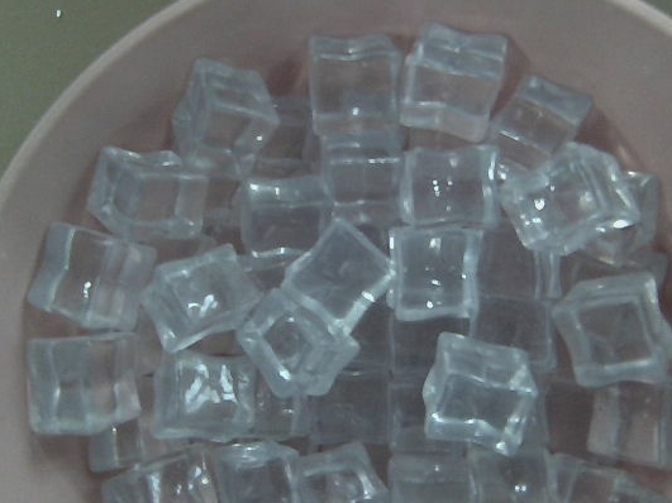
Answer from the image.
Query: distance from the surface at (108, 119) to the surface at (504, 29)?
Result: 102 mm.
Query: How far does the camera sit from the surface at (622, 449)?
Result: 158 mm.
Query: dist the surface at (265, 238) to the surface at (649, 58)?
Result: 105 mm.
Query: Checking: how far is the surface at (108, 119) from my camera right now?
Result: 145 mm.
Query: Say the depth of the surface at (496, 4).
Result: 143 mm.
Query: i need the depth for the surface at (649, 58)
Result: 135 mm.
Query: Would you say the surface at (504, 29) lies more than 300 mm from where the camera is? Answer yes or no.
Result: No.
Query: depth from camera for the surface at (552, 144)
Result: 158 mm.
